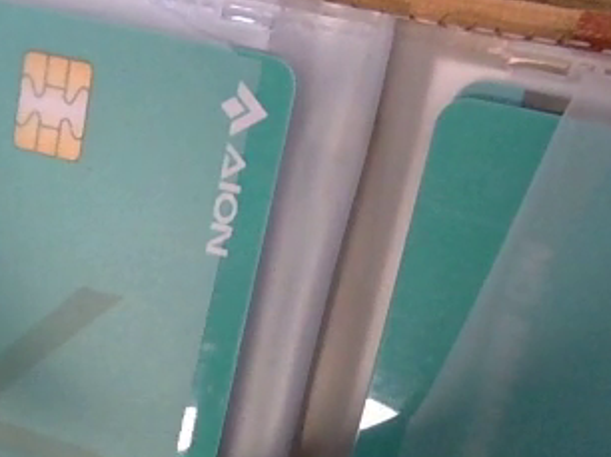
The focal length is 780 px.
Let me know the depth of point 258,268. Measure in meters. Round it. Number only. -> 0.08
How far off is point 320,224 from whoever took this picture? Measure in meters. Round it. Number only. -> 0.08
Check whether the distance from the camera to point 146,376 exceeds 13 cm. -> no
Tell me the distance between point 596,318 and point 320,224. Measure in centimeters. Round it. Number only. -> 3
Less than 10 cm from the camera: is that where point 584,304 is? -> yes
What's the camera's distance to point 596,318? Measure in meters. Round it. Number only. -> 0.07
